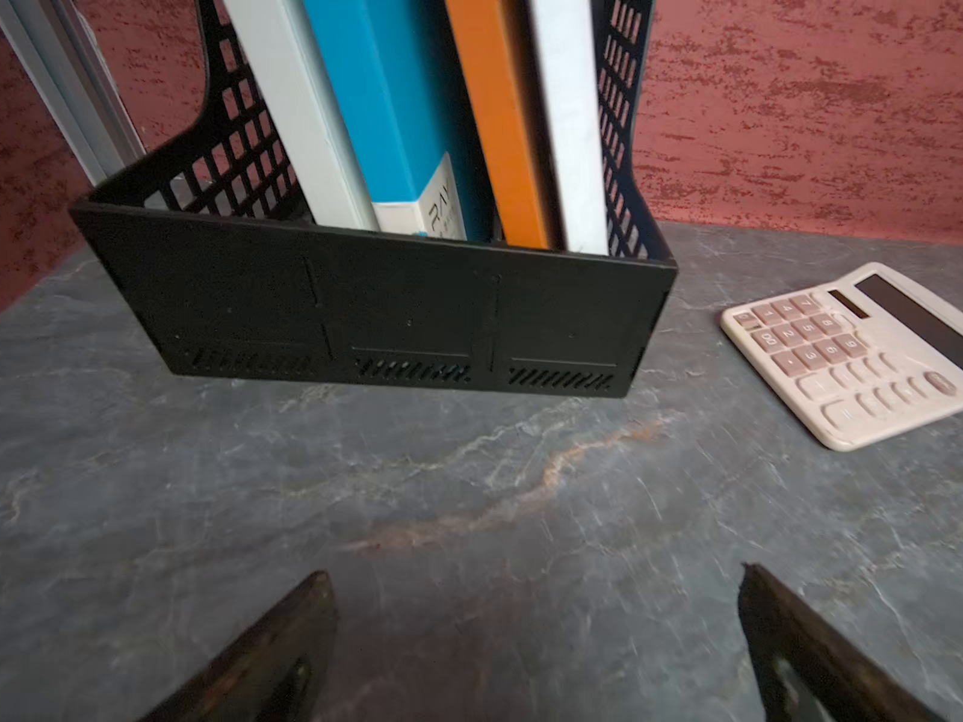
Input: my fingertips and the calculator at pixel (875, 359), less than 400 mm apart? (Y/N)
Output: Y
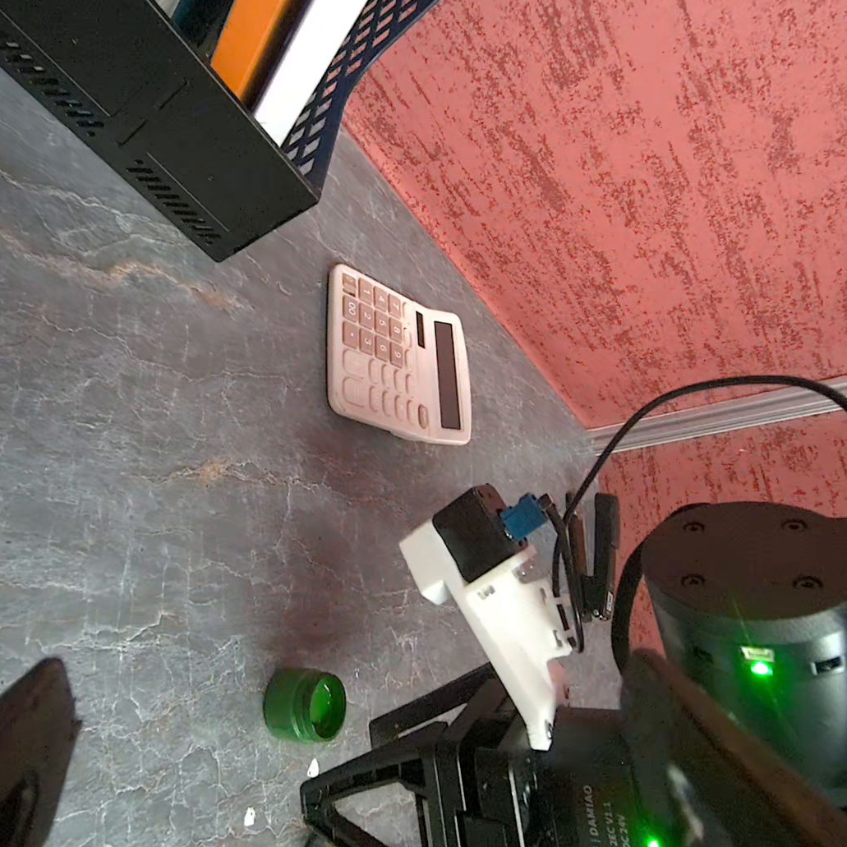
Input: my fingertips and the calculator at pixel (393, 342), less than 600 mm apart? (Y/N)
Output: Y
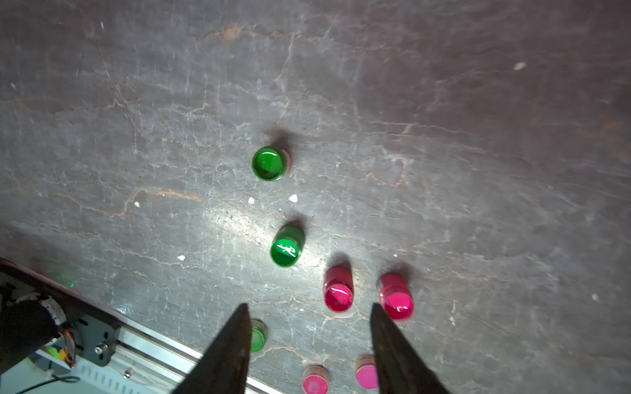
Input: my fingertips and the green lid at pixel (270, 160), less than 62 mm apart? (Y/N)
Output: N
